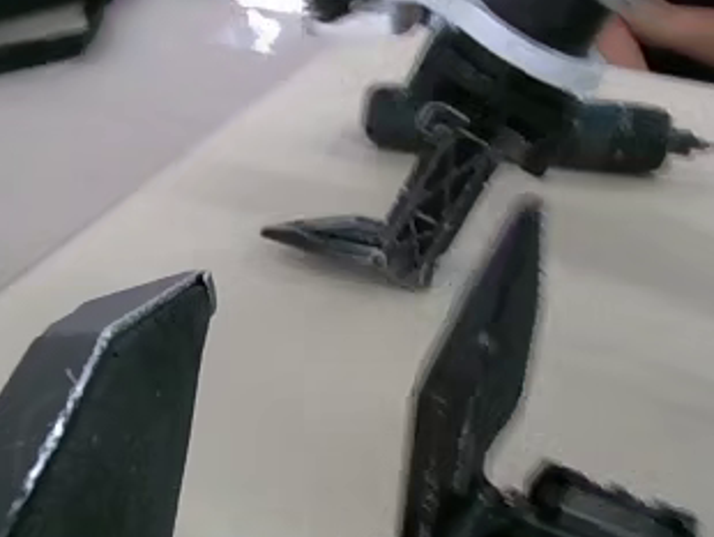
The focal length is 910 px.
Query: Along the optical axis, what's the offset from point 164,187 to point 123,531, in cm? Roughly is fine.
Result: About -37 centimeters.
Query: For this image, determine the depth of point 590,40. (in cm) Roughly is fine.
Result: Somewhere near 32 centimeters.
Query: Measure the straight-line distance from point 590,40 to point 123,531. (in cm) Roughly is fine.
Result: The distance is about 29 centimeters.
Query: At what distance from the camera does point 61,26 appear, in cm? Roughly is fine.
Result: It's roughly 65 centimeters from the lens.
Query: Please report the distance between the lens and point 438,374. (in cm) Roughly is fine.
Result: Looks like 15 centimeters.
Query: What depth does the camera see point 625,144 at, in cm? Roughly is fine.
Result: Maybe 49 centimeters.
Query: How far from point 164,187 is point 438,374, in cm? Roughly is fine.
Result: Straight line: 32 centimeters.
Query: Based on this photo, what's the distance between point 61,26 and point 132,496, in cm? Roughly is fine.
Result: Approximately 62 centimeters.
